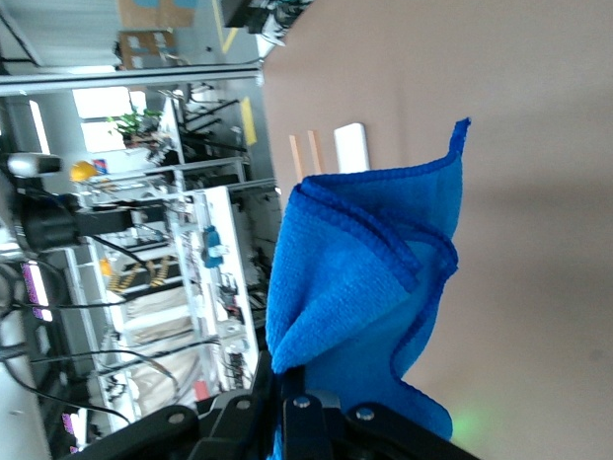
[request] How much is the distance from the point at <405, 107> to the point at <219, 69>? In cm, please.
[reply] I get 86.3 centimetres.
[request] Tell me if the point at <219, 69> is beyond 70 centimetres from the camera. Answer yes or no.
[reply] yes
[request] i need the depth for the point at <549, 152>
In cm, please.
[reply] About 47.5 centimetres.
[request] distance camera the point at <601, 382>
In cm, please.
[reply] The point at <601, 382> sits about 47.5 centimetres away.
